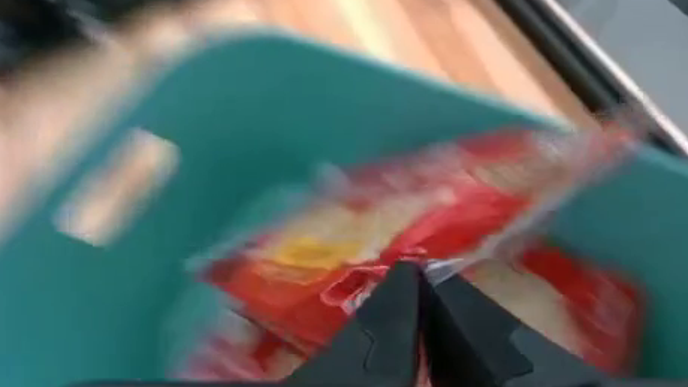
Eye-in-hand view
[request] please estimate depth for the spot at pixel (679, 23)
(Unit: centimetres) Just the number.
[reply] 156.1
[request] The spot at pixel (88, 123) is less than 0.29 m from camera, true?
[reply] No.
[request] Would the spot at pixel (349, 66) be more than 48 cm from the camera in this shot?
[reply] No.
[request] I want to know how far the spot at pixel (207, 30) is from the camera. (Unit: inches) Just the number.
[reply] 18.3
